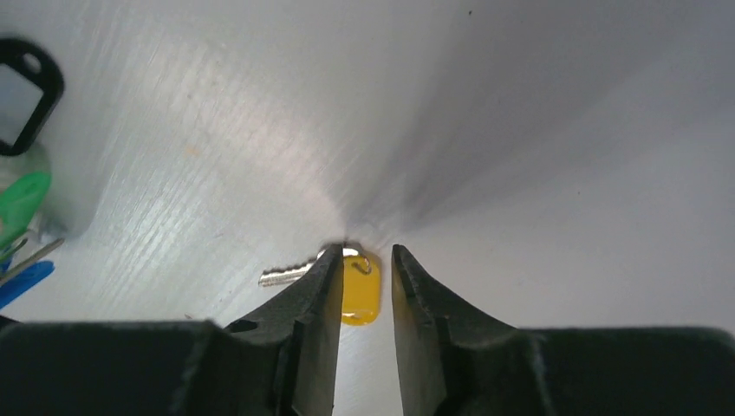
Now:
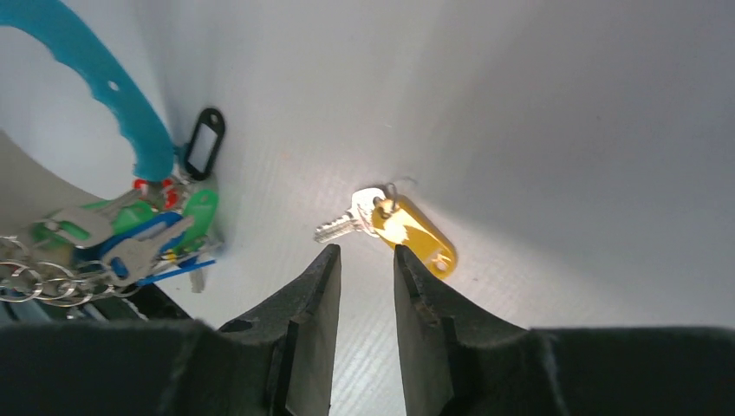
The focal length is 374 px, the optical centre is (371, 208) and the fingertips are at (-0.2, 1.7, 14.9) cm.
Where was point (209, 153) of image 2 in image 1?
[27, 118]
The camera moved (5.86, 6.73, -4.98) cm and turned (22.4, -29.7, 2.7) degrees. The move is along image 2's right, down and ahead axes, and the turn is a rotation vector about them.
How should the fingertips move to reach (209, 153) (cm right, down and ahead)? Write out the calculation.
Match in image 1: (27, 118)
Lens distortion: small
With the camera's turn undone = (27, 118) rotated by (-22.4, 29.7, -2.7) degrees = (288, 281)
Disparity in y = 281 - 153 = 128 px
Pixels from centre = 281 - 208 = 73 px
Depth = (focal length * move down - pixels from centre * move ahead) / disparity = (374 * 6.73 - 73 * (-4.98)) / 128 = (2517.02 - (-363.54)) / 128 = 2880.56 / 128 = 22.5 cm
Right of the camera = (x - centre x) * depth / focal length = (209 - 371) * 22.5 / 374 = -9.7 cm
Down from the camera = (y - centre y) * depth / focal length = (153 - 208) * 22.5 / 374 = -3.3 cm
From the fingertips = (right, down, depth) - fingertips = (-9.7, -3.3, 22.5) - (-0.2, 1.7, 14.9) = (-9.5, -5.0, 7.6) cm
Between the fingers? no
